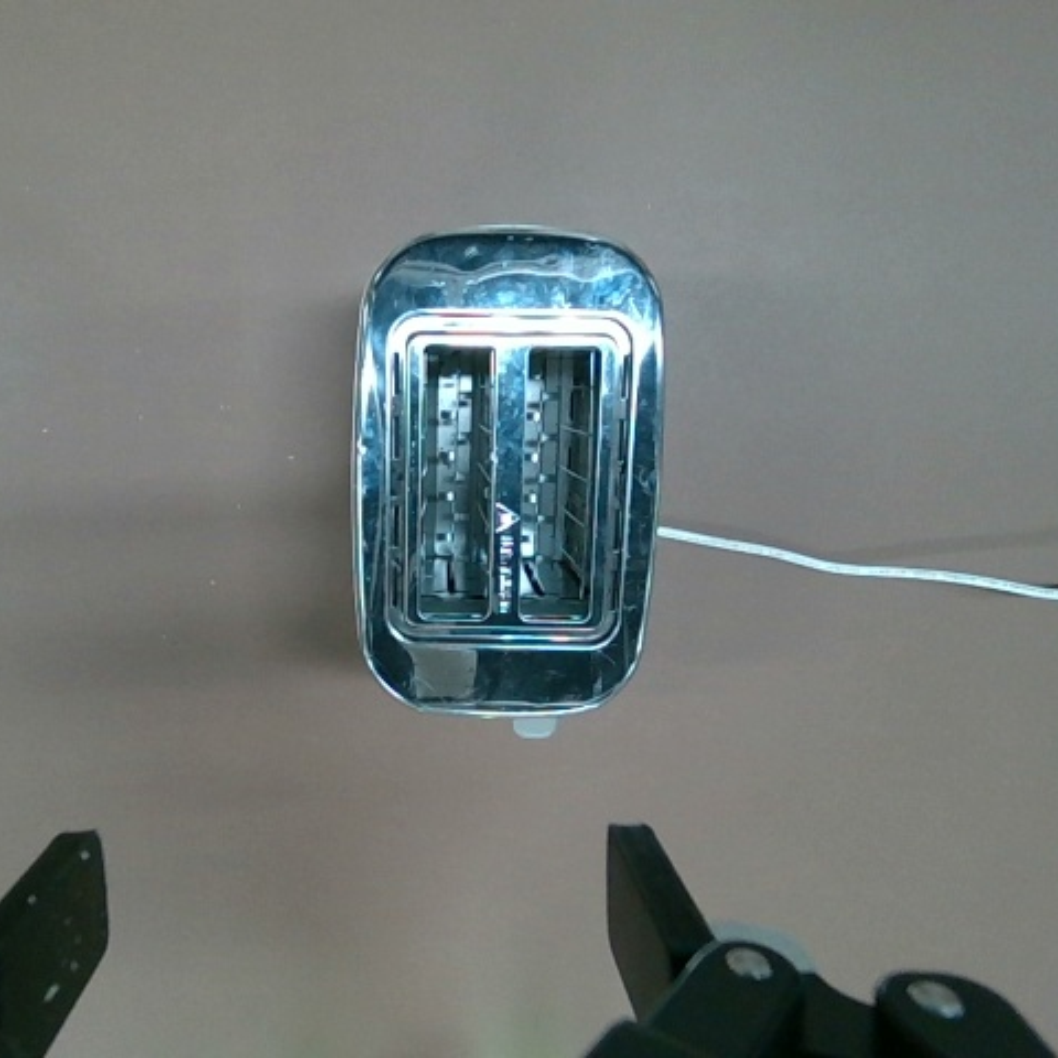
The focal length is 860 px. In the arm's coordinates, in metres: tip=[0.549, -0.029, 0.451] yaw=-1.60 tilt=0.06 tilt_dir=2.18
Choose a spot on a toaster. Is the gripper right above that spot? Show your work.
Toaster: at (510, 519)
Where the gripper would land: (414, 565)
Offset right in the image ~ 0.048 m
Offset up in the image ~ 0.024 m
Image right, in the arm's axes = (cos(yaw), sin(yaw)) = (cos(-1.60), sin(-1.60)) = (-0.029, -1.000)
Image up, in the arm's axes = (-sin(yaw), cos(yaw)) = (1.000, -0.029)
Move = offset right * image right + offset up * image up = 0.048 * (-0.029, -1.000) + 0.024 * (1.000, -0.029) = (0.023, -0.049) m
New position = tip + move = (0.549, -0.029) + (0.023, -0.049) = (0.572, -0.078) m
Distance to move = sqrt(0.023**2 + (-0.049)**2) = 0.054 m
Lined up (within 0.02 m)? 0.054 >= 0.02, so no
